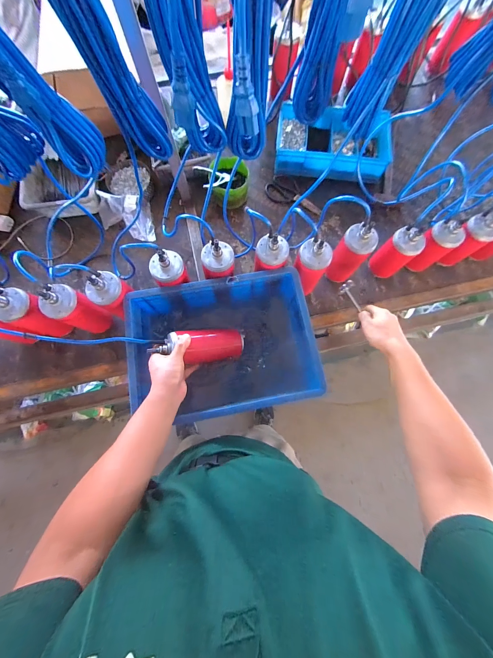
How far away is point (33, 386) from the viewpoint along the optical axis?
643 millimetres

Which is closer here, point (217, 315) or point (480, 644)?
point (480, 644)

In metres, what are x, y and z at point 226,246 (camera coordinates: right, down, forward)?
(-0.044, -0.187, 0.556)

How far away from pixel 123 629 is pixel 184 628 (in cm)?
4.4

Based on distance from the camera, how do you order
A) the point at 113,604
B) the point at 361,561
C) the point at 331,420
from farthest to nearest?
the point at 331,420 → the point at 361,561 → the point at 113,604

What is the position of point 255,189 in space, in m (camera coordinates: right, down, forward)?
(0.029, -0.444, 0.789)

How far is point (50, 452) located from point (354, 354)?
5.981 ft

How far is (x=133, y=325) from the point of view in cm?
54.0

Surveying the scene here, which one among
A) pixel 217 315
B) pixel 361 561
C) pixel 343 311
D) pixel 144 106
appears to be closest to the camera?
pixel 361 561

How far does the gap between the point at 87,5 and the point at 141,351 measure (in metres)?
0.480

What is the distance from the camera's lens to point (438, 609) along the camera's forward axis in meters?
0.204

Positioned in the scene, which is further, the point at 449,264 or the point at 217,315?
the point at 449,264

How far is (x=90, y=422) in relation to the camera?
1347 millimetres

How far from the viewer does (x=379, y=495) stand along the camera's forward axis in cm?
120.1

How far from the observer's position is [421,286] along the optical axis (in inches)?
28.10

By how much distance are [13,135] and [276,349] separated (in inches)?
22.96

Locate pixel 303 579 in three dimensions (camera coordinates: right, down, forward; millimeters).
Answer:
(49, 212, 210)

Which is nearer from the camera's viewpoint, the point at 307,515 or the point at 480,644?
the point at 480,644

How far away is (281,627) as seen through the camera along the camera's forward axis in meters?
0.173

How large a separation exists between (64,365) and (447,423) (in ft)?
2.796

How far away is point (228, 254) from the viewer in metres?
0.551

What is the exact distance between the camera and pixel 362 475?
1244mm

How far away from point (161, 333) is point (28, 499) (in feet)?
5.235
